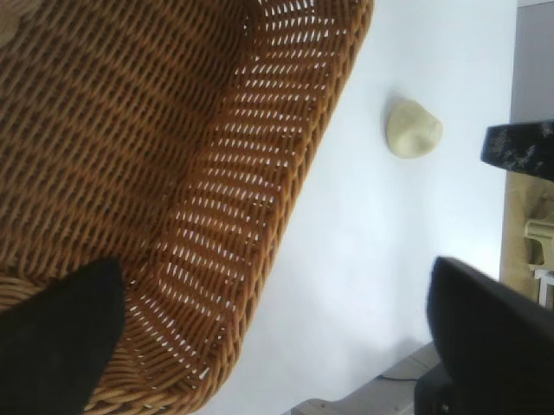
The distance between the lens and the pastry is 43.4 centimeters.
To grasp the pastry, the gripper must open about 5.5 centimeters.
